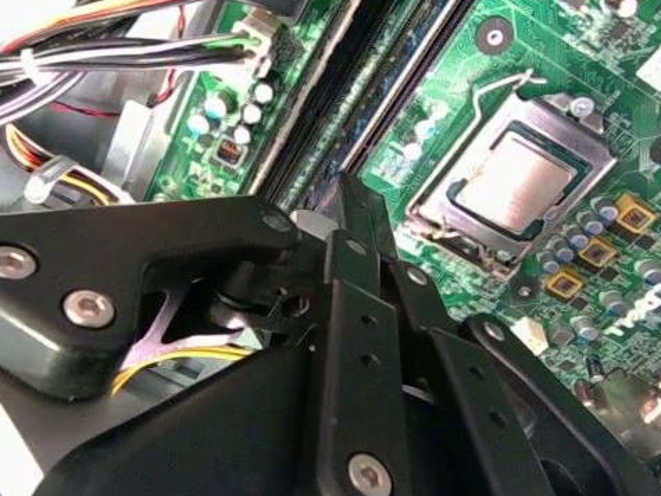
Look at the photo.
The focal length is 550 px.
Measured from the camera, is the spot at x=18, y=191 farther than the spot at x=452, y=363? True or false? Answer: true
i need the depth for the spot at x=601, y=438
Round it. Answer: about 0.10 meters
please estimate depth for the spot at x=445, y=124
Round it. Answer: about 0.20 meters
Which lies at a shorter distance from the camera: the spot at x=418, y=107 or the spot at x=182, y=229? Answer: the spot at x=182, y=229
